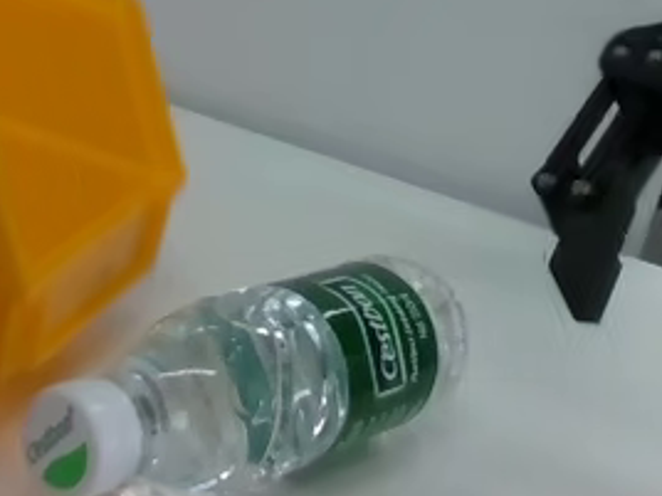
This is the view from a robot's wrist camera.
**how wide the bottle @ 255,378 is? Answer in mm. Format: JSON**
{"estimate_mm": 58}

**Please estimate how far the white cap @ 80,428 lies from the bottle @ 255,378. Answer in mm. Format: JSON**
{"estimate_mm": 65}

